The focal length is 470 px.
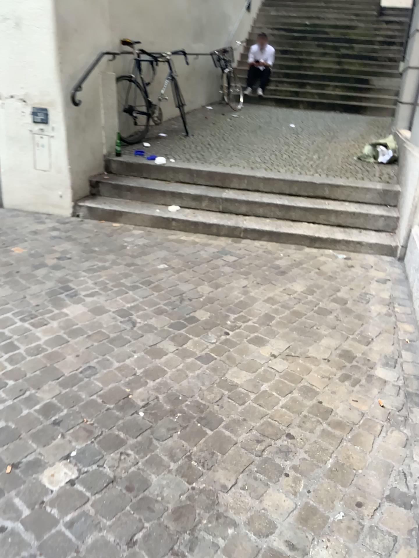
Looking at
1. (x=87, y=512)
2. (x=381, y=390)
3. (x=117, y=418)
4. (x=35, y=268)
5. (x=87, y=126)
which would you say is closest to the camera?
(x=87, y=512)

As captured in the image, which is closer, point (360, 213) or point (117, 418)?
point (117, 418)

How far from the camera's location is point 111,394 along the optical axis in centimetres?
190

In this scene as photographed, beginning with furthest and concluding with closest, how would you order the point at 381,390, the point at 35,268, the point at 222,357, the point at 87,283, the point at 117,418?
the point at 35,268
the point at 87,283
the point at 222,357
the point at 381,390
the point at 117,418

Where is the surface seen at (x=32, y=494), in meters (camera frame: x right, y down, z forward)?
(-0.55, 0.69, 1.44)

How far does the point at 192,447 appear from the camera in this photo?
1.66m

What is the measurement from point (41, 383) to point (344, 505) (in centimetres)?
125

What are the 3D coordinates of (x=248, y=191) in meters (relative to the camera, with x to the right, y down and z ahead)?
(0.36, -0.72, 4.13)

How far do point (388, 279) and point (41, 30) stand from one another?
320 centimetres

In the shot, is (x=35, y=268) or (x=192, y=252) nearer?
(x=35, y=268)

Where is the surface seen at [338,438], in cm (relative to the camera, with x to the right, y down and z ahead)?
(48, 62, 173)

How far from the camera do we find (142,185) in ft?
13.9

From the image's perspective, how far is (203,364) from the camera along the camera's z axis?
2.14 meters

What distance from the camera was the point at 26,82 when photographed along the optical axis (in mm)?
3680

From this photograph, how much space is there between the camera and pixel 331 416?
6.06ft

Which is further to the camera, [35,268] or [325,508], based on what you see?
[35,268]

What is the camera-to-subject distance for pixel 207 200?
4125 mm

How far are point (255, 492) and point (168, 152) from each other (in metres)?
3.87

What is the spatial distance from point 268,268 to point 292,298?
452 mm

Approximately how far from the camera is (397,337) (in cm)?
247

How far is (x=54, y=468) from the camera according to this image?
5.05 feet

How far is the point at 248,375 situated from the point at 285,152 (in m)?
3.43

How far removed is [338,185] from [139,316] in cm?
231
